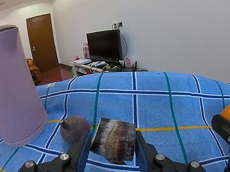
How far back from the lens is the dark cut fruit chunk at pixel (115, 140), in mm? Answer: Roughly 95 mm.
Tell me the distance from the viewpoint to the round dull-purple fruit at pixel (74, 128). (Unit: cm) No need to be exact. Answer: Roughly 17 cm.
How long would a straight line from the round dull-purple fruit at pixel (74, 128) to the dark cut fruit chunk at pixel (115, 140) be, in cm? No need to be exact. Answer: Roughly 10 cm.
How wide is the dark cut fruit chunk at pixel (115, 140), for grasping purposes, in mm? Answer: Roughly 35 mm.
